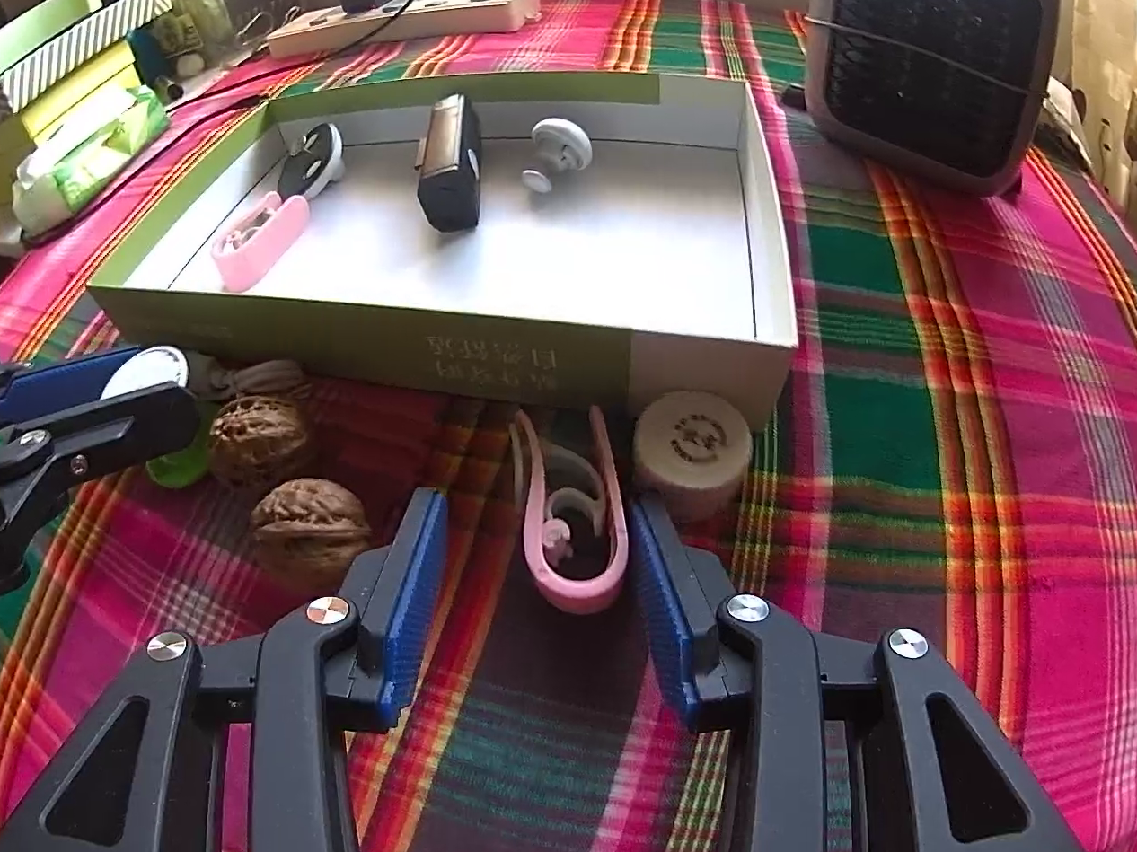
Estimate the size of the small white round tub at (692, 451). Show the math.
Actual span: about 3.1 cm
Edge pixels: (692, 390), (692, 522)
Span in pixels = 522 - 390 = 132 px
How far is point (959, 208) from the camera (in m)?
0.190
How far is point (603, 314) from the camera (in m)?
0.168
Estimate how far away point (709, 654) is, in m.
0.071
